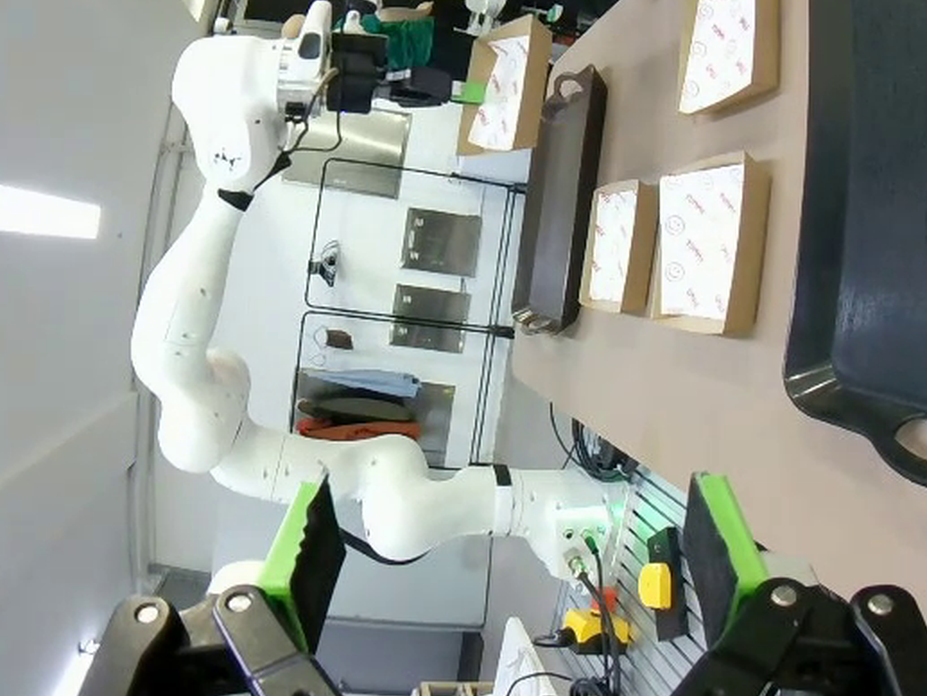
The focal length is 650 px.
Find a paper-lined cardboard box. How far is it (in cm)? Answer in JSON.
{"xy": [624, 214], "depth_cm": 70.7}
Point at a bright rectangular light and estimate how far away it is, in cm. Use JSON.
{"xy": [18, 210], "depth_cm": 210.1}
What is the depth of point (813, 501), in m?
0.389
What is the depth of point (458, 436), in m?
4.299
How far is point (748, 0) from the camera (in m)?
0.490
